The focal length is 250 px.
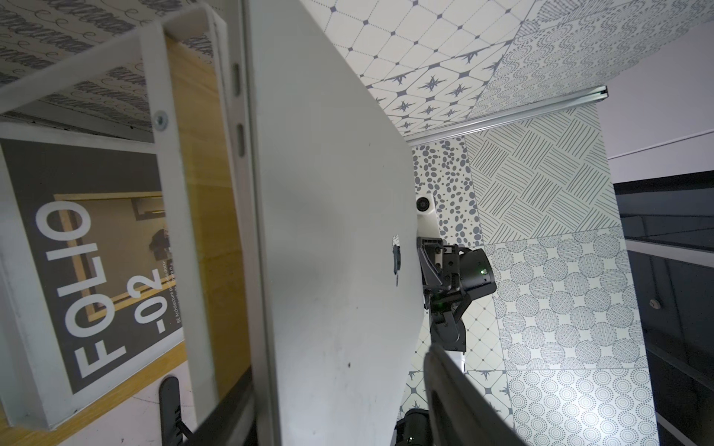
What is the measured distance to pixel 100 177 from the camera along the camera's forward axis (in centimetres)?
18.3

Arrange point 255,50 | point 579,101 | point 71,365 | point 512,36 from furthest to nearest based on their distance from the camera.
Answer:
point 579,101, point 512,36, point 71,365, point 255,50

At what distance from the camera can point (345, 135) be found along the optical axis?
5.18 inches

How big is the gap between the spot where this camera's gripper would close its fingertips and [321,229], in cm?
4.9

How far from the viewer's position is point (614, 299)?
65.6 centimetres

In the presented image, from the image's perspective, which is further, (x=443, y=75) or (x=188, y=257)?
(x=443, y=75)

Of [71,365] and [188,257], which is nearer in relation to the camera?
[188,257]

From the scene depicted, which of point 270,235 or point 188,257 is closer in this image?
point 270,235

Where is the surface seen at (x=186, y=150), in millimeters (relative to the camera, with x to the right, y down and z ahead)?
(-68, -26, 103)

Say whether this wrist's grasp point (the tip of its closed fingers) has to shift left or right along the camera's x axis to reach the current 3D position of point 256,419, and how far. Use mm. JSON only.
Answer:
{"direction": "left", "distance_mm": 28}

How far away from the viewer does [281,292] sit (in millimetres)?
80

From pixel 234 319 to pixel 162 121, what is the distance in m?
0.084

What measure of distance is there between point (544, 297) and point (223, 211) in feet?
2.824

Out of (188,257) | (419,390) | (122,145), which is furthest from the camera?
(419,390)

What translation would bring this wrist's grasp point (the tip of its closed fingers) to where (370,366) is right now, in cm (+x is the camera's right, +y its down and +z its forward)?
(1.0, 3.3, 5.5)

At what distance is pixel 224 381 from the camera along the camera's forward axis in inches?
4.09

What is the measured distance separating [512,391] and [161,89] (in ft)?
3.232

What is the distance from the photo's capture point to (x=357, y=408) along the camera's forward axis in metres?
0.130

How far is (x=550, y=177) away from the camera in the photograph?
0.694 metres

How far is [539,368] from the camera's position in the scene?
71.0 centimetres

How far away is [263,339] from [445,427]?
6.3 centimetres

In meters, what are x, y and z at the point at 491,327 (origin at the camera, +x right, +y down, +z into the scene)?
(0.410, 0.306, 0.741)

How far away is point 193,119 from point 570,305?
0.917 m

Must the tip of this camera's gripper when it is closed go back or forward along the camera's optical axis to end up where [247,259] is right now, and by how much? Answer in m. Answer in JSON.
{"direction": "back", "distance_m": 0.020}

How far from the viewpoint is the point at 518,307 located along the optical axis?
2.357 feet

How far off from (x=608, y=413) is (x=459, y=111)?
33.59 inches

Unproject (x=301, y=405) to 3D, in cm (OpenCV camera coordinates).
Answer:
(-1.8, 6.0, 8.6)
